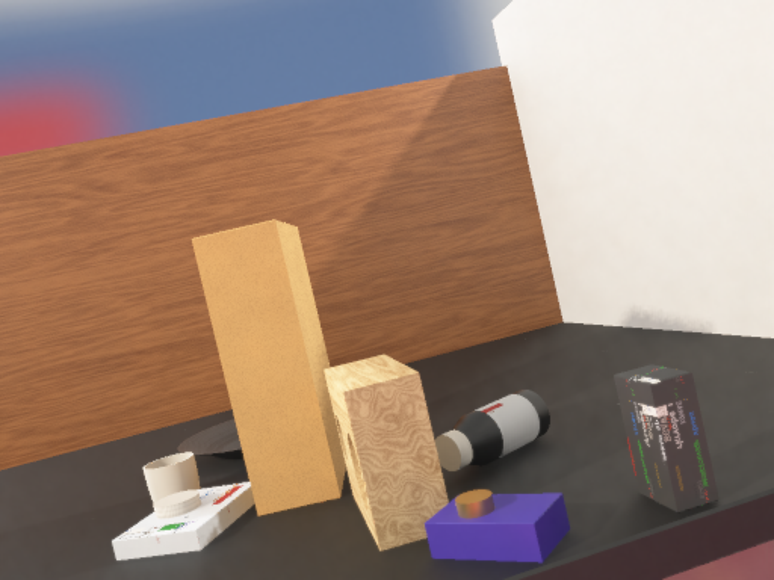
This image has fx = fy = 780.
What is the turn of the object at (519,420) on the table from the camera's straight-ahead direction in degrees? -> 50
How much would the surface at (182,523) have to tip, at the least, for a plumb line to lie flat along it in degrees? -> 89
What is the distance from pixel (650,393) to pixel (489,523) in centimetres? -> 12.1
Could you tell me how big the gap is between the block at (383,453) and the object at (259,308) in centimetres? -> 1.1
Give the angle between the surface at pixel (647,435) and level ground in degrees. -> 90
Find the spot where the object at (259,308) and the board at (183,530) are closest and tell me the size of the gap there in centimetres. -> 0.6
